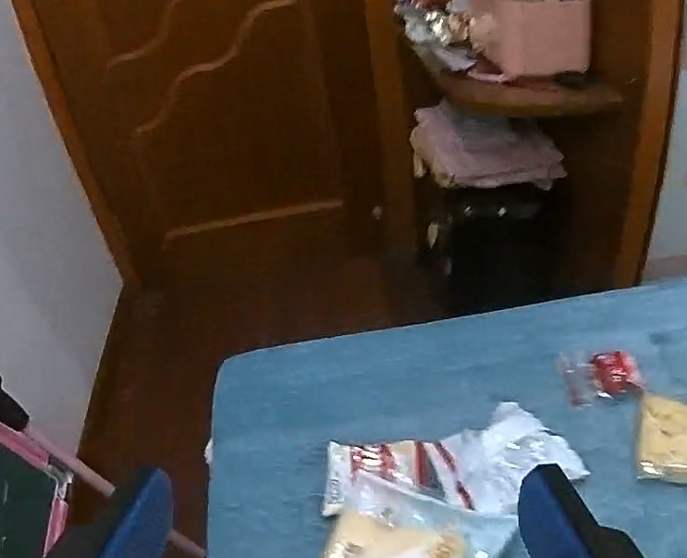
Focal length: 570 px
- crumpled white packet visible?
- yes
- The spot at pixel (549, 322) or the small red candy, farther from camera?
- The spot at pixel (549, 322) sits farther back.
